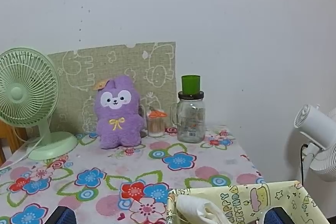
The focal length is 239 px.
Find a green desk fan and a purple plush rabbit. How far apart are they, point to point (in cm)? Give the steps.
Green desk fan: at (24, 94), depth: about 50.9 cm
Purple plush rabbit: at (118, 112), depth: about 66.4 cm
Offset across the image: about 21.9 cm
Depth offset = 66.4 - 50.9 = 15.5 cm
Straight-line distance = sqrt(offset across the image^2 + depth offset^2) = sqrt(21.9^2 + 15.5^2) = 26.8 cm
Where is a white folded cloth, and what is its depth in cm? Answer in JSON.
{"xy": [210, 220], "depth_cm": 24.7}
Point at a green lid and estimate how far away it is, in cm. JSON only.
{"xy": [191, 84], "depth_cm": 63.1}
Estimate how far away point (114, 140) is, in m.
0.67
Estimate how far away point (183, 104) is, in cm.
66.0
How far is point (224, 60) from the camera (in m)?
0.74
